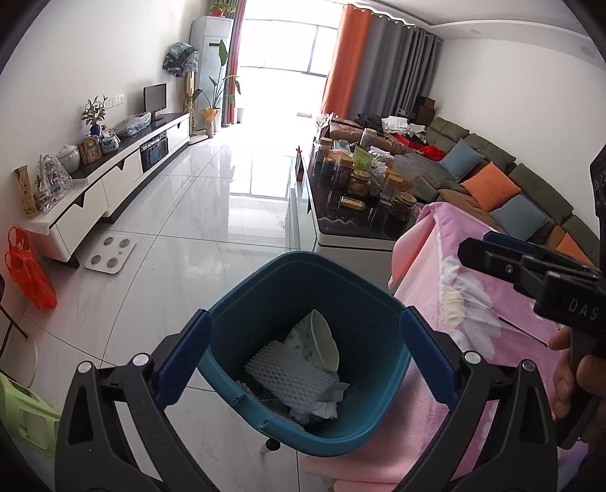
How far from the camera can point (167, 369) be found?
61 mm

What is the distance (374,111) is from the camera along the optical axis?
123.37 inches

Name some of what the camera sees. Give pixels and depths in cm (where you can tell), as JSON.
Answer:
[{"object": "crushed paper cup", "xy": [322, 339], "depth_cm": 32.7}, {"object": "white foam fruit net", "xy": [282, 373]}, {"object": "pink flowered blanket", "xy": [473, 303], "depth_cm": 19.7}, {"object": "pale tiled floor", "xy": [170, 246], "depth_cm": 115.4}, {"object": "teal trash bin", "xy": [360, 288], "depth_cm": 28.6}]

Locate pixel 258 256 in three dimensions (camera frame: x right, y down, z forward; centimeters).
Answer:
(-25.8, 6.2, 124.9)

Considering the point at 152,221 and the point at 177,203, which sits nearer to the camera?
the point at 152,221

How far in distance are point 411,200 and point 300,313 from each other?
2.604 ft

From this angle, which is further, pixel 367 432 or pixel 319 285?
pixel 319 285

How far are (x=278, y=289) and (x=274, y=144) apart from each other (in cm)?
288.5

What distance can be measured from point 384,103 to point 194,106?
277.9cm

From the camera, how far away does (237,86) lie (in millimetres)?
2635

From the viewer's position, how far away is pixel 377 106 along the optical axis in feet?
10.05

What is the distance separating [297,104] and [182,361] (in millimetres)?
4478

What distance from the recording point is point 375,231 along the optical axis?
0.86 metres

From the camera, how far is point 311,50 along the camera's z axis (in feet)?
9.96

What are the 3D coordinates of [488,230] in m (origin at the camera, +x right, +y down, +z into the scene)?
(0.361, -0.028, 0.356)

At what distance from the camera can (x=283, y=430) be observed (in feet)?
0.47

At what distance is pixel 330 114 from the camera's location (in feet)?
9.51

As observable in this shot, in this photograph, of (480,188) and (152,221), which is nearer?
(152,221)
